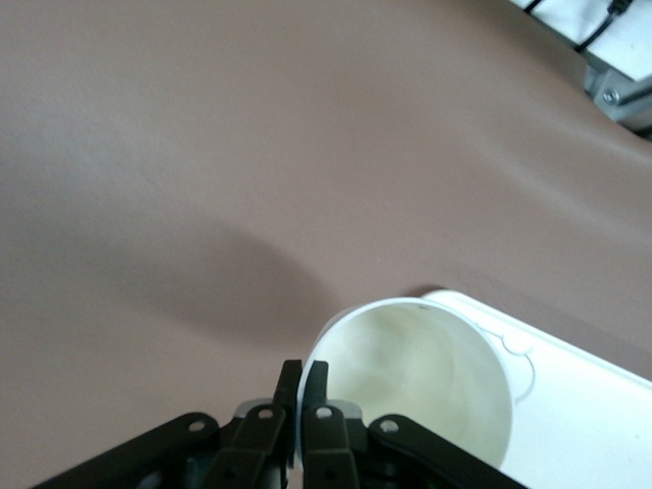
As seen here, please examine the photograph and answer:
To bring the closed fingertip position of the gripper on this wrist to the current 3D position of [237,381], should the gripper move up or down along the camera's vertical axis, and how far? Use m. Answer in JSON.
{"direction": "down", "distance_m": 0.032}

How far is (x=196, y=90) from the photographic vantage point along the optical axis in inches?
10.89

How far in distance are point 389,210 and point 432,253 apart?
0.046m

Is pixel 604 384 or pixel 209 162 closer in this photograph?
pixel 209 162

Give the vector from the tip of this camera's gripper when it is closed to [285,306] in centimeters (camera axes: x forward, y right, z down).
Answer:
(11.9, -2.1, -2.1)

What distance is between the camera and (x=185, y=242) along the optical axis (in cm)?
27.6

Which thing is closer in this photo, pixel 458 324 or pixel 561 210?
pixel 458 324

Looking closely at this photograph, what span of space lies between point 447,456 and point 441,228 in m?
0.218

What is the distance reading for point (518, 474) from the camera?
302mm

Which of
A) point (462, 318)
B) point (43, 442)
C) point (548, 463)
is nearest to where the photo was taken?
point (462, 318)

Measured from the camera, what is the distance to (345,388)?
8.21 inches

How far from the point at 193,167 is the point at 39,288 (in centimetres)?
13.1

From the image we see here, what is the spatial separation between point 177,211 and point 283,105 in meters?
0.107

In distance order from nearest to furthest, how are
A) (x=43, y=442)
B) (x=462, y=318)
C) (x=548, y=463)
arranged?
1. (x=462, y=318)
2. (x=43, y=442)
3. (x=548, y=463)

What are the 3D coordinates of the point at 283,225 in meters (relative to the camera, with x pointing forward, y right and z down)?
(0.284, -0.033, -0.017)

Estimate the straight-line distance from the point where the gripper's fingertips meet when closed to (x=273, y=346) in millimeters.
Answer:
122

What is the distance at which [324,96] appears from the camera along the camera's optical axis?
288 millimetres

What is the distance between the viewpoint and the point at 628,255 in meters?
0.316

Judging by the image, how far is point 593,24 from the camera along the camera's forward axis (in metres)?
0.319

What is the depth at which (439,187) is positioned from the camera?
298 mm

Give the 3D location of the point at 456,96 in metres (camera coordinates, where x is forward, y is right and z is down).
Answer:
(0.300, 0.097, -0.116)

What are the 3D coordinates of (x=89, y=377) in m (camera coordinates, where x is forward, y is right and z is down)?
(0.268, -0.164, 0.088)

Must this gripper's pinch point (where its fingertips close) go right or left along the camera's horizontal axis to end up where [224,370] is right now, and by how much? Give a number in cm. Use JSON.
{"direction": "left", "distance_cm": 6.4}

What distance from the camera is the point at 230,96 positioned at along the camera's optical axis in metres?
0.280

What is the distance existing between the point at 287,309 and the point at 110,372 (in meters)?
0.128

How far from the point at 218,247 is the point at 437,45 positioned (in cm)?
22.3

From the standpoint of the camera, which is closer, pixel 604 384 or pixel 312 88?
pixel 312 88
